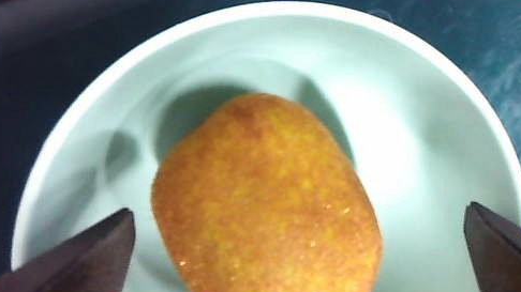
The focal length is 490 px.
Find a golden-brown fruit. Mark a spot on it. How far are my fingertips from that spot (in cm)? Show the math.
Where the fingertips would meet: at (305, 218), depth: about 12.3 cm
Golden-brown fruit: at (264, 213), depth: about 12.2 cm
Forward = object depth - fingertip depth = 12.2 - 12.3 = -0.1 cm
Right of the fingertips: about -1.0 cm
Down from the fingertips: about -0.2 cm
Total distance = sqrt(forward^2 + right^2 + down^2) = sqrt((-0.1)^2 + (-1.0)^2 + (-0.2)^2) = 1.0 cm
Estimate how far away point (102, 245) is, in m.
0.104
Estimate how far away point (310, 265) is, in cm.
12.4
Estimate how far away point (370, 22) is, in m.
0.116
